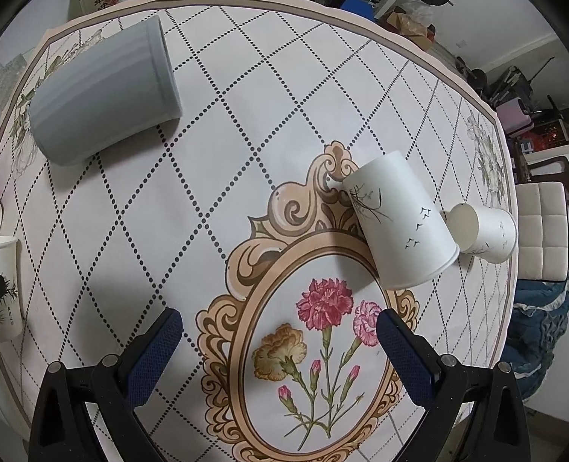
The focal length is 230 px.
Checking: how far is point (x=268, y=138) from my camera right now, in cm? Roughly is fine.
18

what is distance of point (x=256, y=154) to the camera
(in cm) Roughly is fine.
17

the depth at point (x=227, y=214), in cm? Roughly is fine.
17

